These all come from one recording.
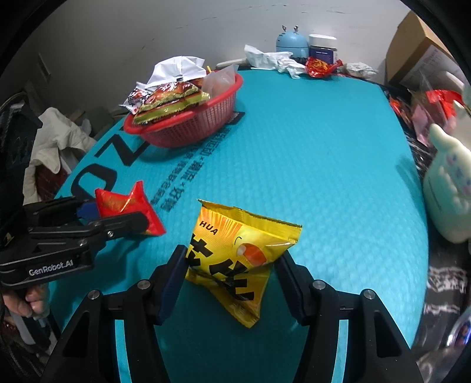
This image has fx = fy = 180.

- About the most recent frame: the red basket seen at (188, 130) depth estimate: 19.0 cm
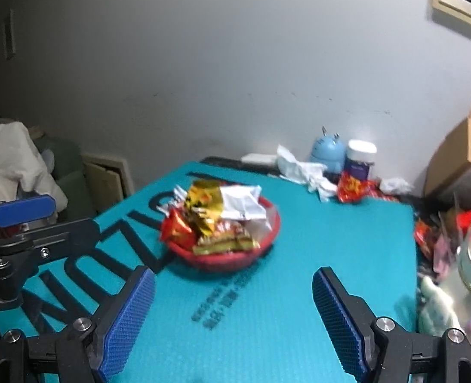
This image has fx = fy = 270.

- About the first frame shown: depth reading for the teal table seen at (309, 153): 17.2 cm
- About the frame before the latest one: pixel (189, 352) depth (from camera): 9.6 cm
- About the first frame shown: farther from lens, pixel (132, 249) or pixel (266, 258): pixel (132, 249)
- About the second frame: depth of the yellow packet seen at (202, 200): 33.0 cm
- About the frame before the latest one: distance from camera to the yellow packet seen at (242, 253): 9.3 cm
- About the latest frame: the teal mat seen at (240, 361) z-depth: 25.3 cm
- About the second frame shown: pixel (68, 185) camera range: 104.9 cm
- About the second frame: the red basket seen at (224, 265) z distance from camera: 34.8 cm
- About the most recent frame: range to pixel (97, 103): 98.7 cm
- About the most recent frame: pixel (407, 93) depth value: 47.4 cm
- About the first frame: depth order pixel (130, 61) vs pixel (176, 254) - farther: pixel (130, 61)
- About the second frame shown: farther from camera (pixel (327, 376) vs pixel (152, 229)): pixel (152, 229)
